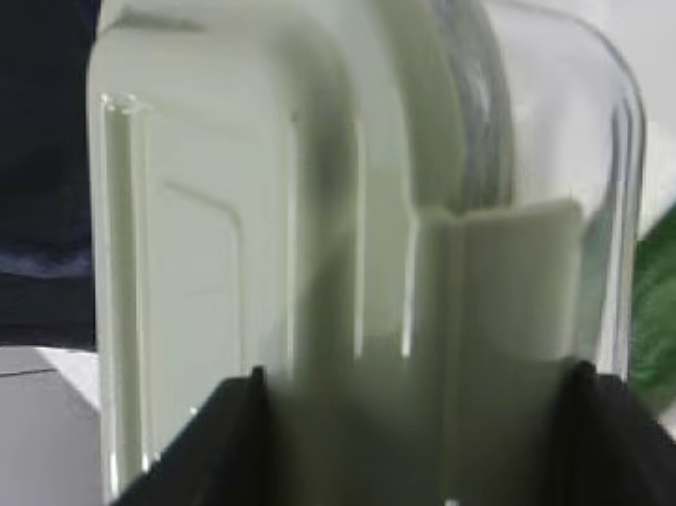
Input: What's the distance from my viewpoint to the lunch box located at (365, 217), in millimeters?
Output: Maybe 102 millimeters.
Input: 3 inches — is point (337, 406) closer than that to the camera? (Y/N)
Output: N
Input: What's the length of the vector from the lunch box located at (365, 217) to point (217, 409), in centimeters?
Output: Roughly 3 centimeters in a straight line.
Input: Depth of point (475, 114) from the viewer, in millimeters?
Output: Its depth is about 99 millimeters.
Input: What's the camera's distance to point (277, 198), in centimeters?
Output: 11 centimeters, roughly.
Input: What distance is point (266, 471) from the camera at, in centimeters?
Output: It's roughly 11 centimeters from the lens.
